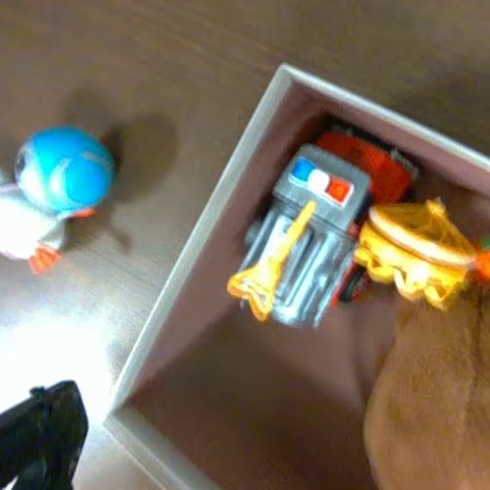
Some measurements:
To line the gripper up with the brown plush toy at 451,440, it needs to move 5.8 centimetres right.
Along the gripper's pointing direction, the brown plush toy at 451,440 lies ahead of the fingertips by 4.8 centimetres.
